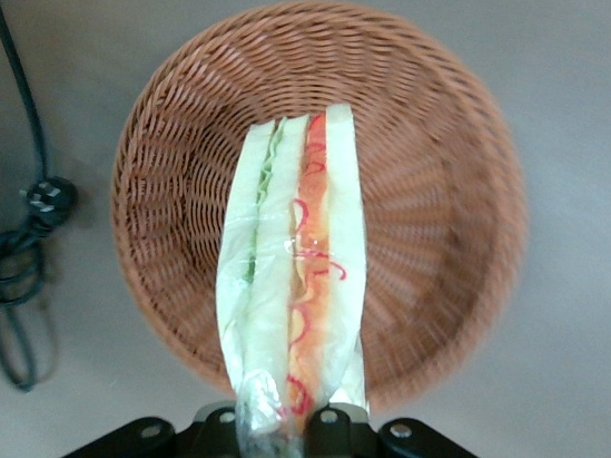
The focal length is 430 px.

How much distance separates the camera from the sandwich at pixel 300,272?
Roughly 13.7 centimeters.
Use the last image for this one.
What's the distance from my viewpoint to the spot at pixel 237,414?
Roughly 11.6 centimeters.
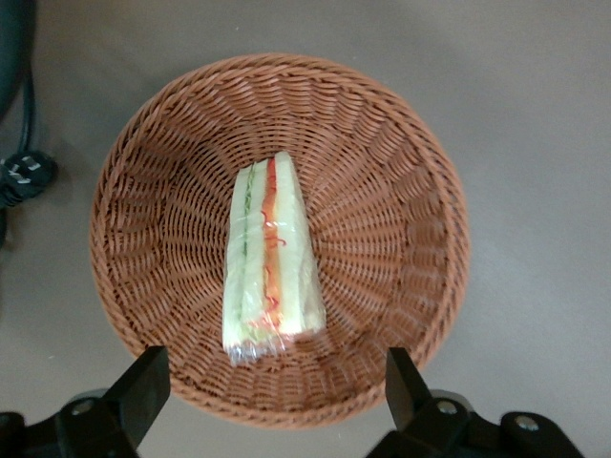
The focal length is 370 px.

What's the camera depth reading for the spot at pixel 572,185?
Roughly 31.4 centimeters.
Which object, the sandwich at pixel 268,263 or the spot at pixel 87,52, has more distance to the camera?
The spot at pixel 87,52.
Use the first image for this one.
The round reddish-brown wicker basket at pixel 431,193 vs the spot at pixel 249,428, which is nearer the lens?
The spot at pixel 249,428.
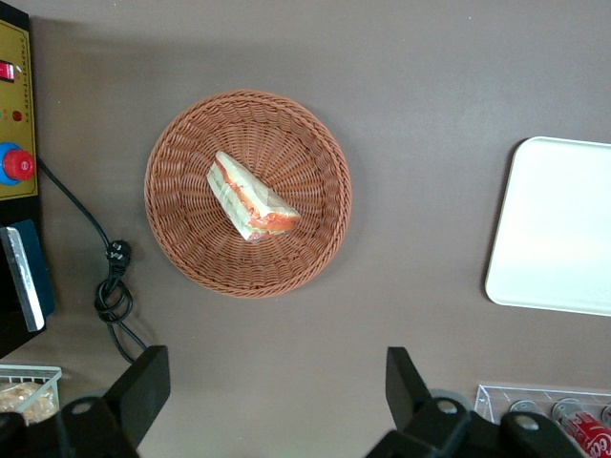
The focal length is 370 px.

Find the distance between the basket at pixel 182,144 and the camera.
Roughly 52.4 centimeters.
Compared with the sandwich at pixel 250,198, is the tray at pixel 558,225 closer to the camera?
No.
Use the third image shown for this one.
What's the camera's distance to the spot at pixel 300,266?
Roughly 55.4 centimeters.
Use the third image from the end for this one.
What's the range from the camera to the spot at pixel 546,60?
Roughly 30.0 centimeters.
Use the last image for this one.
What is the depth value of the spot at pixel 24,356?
Roughly 64.2 centimeters.
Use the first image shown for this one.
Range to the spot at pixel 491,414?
Roughly 35.2 centimeters.
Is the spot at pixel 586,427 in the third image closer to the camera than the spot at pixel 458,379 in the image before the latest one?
No.
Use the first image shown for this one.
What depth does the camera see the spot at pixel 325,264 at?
Roughly 13.9 centimeters.
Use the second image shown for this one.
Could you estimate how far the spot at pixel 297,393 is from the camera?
Roughly 31.5 centimeters.
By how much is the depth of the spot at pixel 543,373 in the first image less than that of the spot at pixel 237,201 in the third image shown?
13.8 centimeters.
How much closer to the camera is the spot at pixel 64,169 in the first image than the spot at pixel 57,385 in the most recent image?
25.2 centimeters.
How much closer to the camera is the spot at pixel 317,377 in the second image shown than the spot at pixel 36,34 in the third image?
21.0 centimeters.
